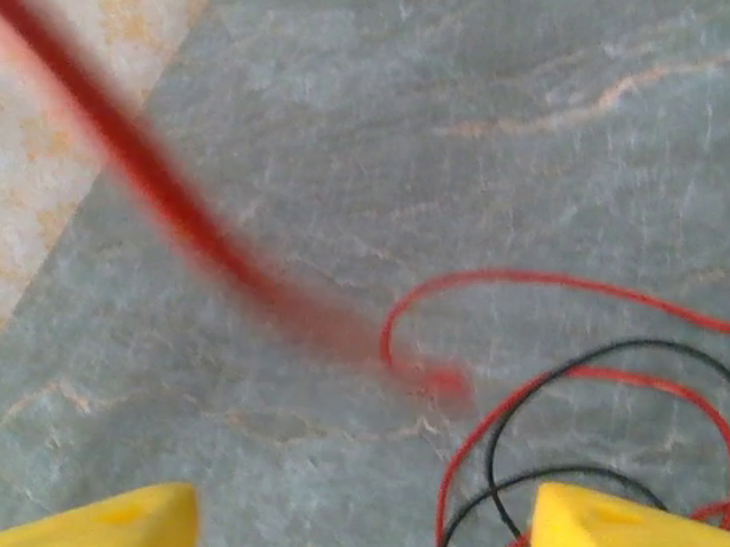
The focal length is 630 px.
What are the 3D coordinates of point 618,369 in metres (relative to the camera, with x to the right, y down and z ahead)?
(0.100, 0.038, 0.247)

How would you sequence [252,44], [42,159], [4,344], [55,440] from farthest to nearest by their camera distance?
[42,159] > [4,344] > [252,44] > [55,440]

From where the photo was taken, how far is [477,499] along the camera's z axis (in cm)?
25.4

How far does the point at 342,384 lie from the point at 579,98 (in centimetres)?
18.7

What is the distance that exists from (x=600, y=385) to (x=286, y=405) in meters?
0.165

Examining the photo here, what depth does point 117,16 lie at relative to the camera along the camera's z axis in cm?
63.3

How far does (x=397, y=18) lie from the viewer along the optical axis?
425 millimetres

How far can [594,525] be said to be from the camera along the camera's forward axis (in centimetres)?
7.6

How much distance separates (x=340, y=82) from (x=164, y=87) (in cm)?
23.4

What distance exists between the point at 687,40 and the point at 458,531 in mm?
245

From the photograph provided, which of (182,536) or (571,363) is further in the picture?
(571,363)

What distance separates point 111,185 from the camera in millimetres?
566

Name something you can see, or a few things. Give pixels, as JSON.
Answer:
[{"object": "blurred red strand", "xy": [151, 170]}]

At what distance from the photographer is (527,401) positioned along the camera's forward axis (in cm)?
26.3

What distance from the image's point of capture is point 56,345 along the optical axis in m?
0.503

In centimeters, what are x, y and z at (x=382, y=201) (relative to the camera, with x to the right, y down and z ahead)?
(1.0, -4.1, 36.1)

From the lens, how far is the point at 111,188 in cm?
56.3

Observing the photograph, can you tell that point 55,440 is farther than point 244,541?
Yes
